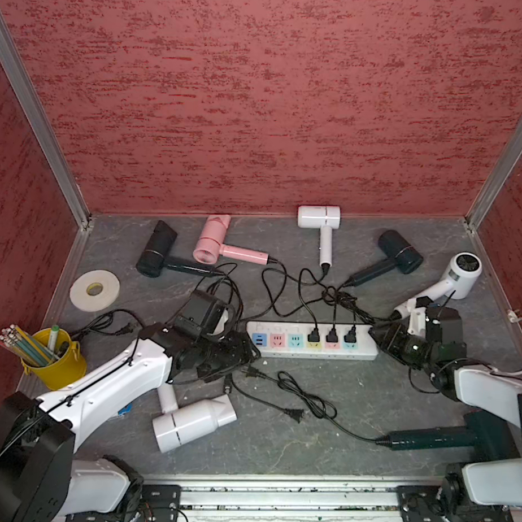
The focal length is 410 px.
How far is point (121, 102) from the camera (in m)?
0.976
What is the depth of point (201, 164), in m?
1.110
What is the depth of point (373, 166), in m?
1.111
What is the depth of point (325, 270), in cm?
109.9
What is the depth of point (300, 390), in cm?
89.3
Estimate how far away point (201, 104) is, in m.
0.972
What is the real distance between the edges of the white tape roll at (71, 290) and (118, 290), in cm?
12.2
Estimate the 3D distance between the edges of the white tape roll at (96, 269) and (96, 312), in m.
0.123
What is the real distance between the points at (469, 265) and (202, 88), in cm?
76.1
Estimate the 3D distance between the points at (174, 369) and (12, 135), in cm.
68.9
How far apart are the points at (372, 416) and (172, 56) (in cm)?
88.5
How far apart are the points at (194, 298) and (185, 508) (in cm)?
40.8
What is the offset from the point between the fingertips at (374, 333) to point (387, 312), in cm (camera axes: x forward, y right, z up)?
8.5, 5.6, 3.6
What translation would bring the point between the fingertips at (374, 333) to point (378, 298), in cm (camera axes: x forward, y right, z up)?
11.5, 4.2, 6.8
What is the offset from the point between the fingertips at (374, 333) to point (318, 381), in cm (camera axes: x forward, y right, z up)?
-2.3, -13.0, -10.2
